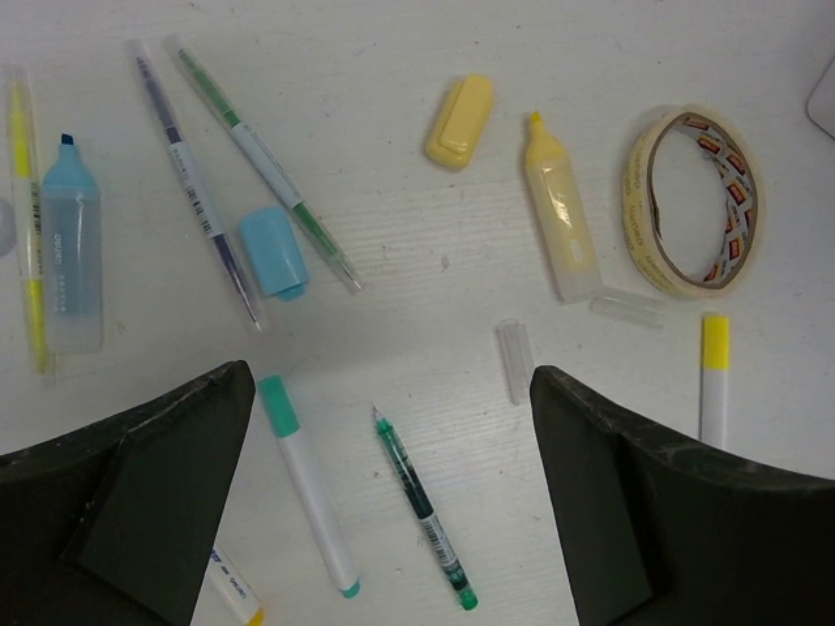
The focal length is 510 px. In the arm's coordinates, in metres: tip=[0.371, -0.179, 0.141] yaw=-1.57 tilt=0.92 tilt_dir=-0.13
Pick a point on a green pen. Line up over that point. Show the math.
Green pen: pixel (192, 71)
Spot straight below the gripper: (360, 353)
Offset right in the picture ~ -0.084 m
Offset up in the picture ~ 0.140 m
Picture right, in the arm's axes = (cos(yaw), sin(yaw)) = (cos(-1.57), sin(-1.57)) = (0.001, -1.000)
Picture up, in the arm's axes = (-sin(yaw), cos(yaw)) = (1.000, 0.001)
Move = offset right * picture right + offset up * picture up = -0.084 * (0.001, -1.000) + 0.140 * (1.000, 0.001) = (0.140, 0.084) m
New position = tip + move = (0.371, -0.179) + (0.140, 0.084) = (0.511, -0.095) m
Length of the move = sqrt(0.140**2 + 0.084**2) = 0.163 m
Lined up to begin with (within 0.02 m)? 0.163 >= 0.02, so no
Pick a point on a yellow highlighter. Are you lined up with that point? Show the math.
Yellow highlighter: pixel (555, 192)
Spot straight below the gripper: (360, 353)
Offset right in the picture ~ 0.100 m
Offset up in the picture ~ 0.085 m
Picture right, in the arm's axes = (cos(yaw), sin(yaw)) = (cos(-1.57), sin(-1.57)) = (0.001, -1.000)
Picture up, in the arm's axes = (-sin(yaw), cos(yaw)) = (1.000, 0.001)
Move = offset right * picture right + offset up * picture up = 0.100 * (0.001, -1.000) + 0.085 * (1.000, 0.001) = (0.085, -0.100) m
New position = tip + move = (0.371, -0.179) + (0.085, -0.100) = (0.456, -0.279) m
Length of the move = sqrt(0.085**2 + (-0.100)**2) = 0.131 m
Lined up (within 0.02 m)? 0.131 >= 0.02, so no
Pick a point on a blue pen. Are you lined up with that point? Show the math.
Blue pen: pixel (184, 159)
Spot straight below the gripper: (360, 353)
Offset right in the picture ~ -0.087 m
Offset up in the picture ~ 0.095 m
Picture right, in the arm's axes = (cos(yaw), sin(yaw)) = (cos(-1.57), sin(-1.57)) = (0.001, -1.000)
Picture up, in the arm's axes = (-sin(yaw), cos(yaw)) = (1.000, 0.001)
Move = offset right * picture right + offset up * picture up = -0.087 * (0.001, -1.000) + 0.095 * (1.000, 0.001) = (0.095, 0.087) m
New position = tip + move = (0.371, -0.179) + (0.095, 0.087) = (0.466, -0.092) m
Length of the move = sqrt(0.095**2 + 0.087**2) = 0.129 m
Lined up (within 0.02 m)? 0.129 >= 0.02, so no
